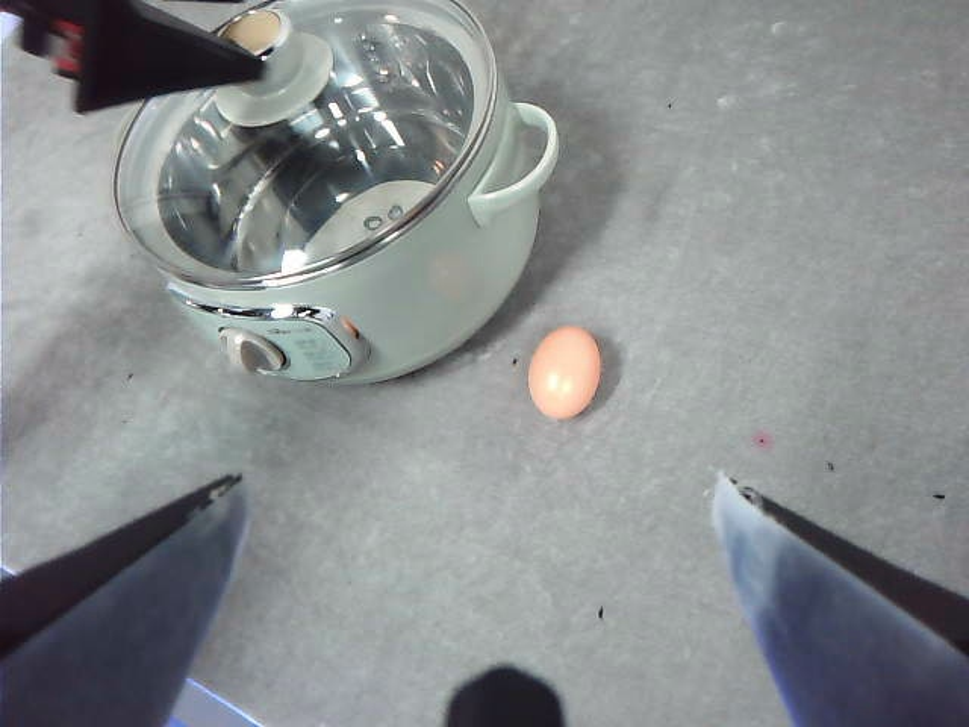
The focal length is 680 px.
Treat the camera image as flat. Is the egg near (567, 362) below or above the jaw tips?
In the camera image, the egg near (567, 362) is above the jaw tips.
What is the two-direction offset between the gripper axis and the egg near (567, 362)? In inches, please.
It's 1.6 in right and 2.9 in down.
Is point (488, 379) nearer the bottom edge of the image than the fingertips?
No.
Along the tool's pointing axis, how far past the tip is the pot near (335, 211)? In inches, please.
It's 16.6 in.
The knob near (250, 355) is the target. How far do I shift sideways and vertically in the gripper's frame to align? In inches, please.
You'd move 5.6 in left and 2.7 in down.
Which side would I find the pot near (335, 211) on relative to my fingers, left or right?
The pot near (335, 211)? left.
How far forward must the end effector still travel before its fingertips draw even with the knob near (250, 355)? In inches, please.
Approximately 10.1 in.
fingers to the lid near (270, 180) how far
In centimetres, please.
43.6 cm.
